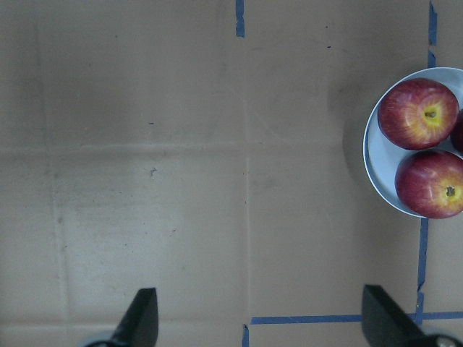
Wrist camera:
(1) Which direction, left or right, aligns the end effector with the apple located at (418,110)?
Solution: Right
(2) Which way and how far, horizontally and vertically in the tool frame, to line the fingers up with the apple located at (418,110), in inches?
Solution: Right: 7.1 in / up: 4.0 in
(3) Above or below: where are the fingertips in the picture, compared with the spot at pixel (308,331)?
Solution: Above
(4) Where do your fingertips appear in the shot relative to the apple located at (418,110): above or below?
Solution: Below
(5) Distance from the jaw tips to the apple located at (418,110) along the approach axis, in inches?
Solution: 7.9 in
